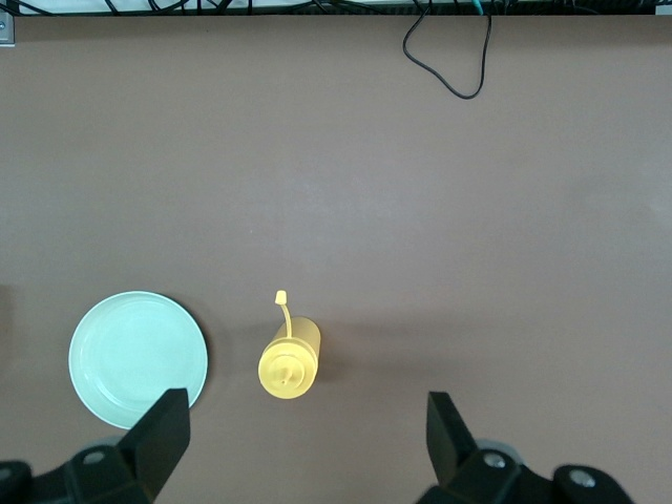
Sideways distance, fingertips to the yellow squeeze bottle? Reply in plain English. About 3.8 cm to the left, I think.
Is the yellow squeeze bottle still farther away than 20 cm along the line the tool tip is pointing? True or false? true
